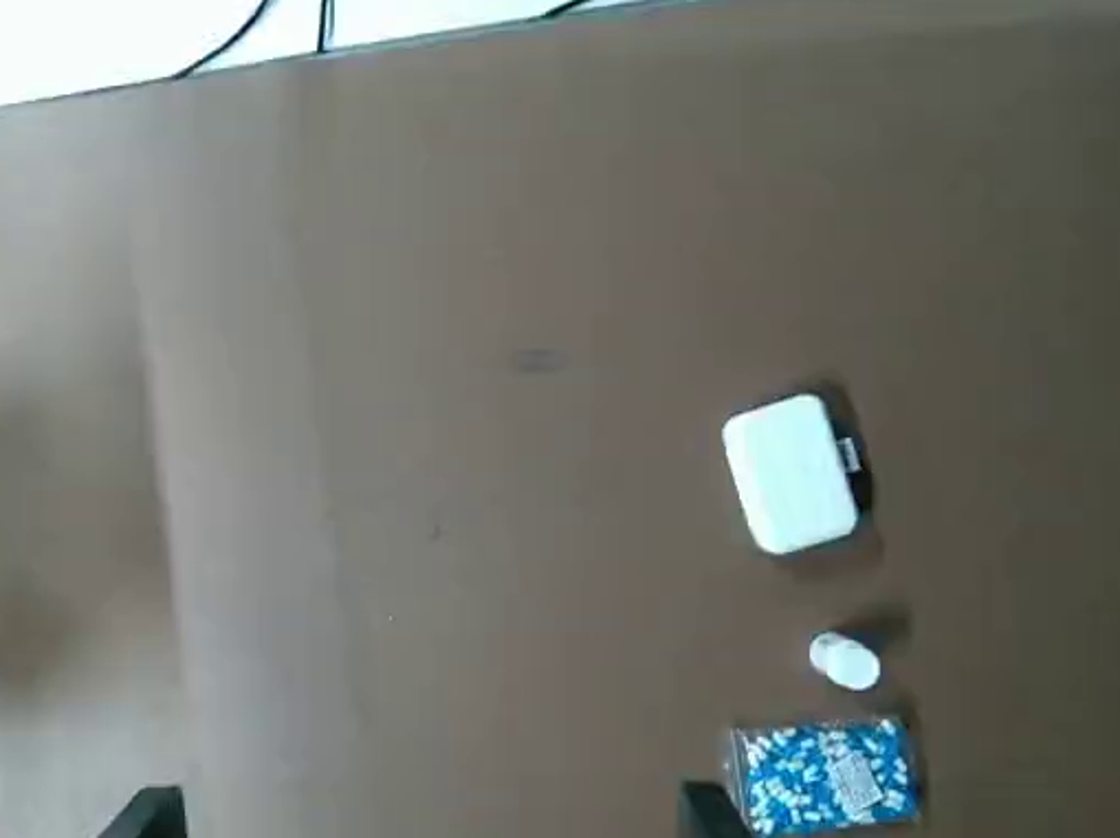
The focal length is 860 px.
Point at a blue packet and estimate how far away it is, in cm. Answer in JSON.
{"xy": [815, 777], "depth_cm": 65.2}
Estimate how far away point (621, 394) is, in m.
0.661
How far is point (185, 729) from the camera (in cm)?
67.2
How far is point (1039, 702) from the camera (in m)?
0.655
